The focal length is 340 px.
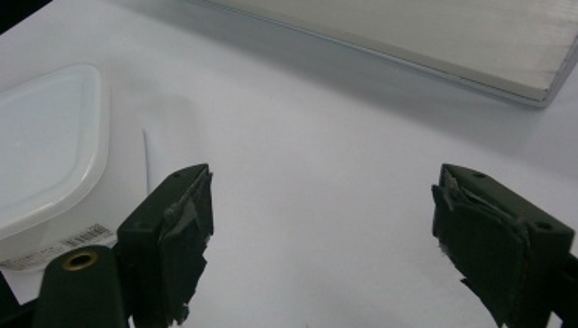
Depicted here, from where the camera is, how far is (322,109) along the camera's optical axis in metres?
0.254

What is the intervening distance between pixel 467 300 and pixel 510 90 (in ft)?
0.449

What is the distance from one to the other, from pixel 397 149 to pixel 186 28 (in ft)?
0.845

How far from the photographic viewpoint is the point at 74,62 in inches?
14.39

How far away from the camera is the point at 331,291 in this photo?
18.4cm

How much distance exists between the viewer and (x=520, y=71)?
213mm

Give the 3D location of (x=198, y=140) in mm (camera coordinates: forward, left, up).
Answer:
(266, 71, 19)

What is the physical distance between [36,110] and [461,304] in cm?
28.3

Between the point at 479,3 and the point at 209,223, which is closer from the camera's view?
the point at 209,223

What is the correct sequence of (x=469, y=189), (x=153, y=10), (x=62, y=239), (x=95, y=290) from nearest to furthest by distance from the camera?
1. (x=95, y=290)
2. (x=469, y=189)
3. (x=62, y=239)
4. (x=153, y=10)

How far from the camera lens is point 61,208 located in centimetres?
17.9

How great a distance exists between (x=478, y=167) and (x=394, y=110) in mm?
67

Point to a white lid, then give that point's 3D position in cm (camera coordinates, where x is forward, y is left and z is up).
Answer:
(30,150), at (20.5, 15.7, 0.8)

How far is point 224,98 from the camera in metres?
0.285

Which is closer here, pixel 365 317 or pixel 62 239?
pixel 365 317

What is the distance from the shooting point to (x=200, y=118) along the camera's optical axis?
279 mm

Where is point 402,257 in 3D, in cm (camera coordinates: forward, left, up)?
(18.5, -6.3, -5.2)

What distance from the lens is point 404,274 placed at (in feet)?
0.591
